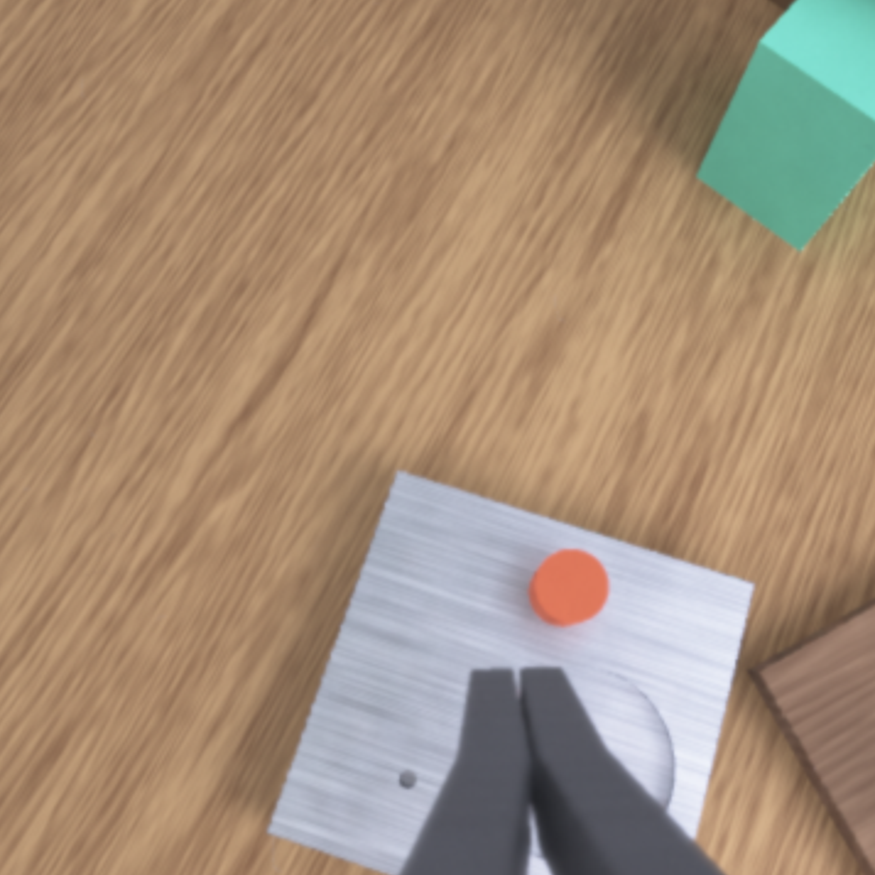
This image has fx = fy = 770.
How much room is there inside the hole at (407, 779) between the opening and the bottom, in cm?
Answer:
0.6
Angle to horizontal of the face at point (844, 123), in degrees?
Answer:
90
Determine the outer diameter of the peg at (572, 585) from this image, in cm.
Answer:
2.0
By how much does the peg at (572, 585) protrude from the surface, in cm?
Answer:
2.5
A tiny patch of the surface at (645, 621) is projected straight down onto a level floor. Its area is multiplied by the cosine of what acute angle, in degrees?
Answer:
0
